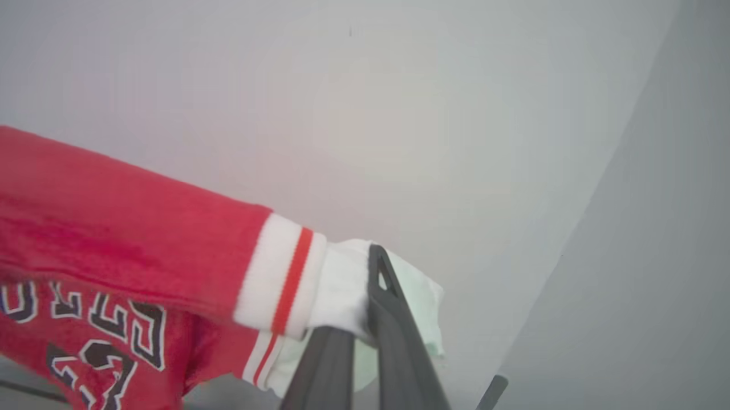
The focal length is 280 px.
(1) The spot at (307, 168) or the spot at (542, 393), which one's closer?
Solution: The spot at (307, 168).
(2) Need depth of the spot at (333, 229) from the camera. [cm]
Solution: 29.4 cm.
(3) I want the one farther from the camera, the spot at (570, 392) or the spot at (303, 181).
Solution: The spot at (570, 392).
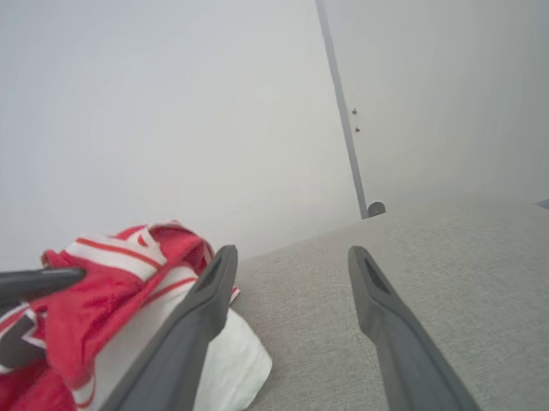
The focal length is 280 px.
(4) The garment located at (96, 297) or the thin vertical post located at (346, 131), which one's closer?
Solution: The garment.
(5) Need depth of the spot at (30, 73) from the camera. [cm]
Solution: 46.4 cm.
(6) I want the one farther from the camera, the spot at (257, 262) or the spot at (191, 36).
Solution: The spot at (191, 36).
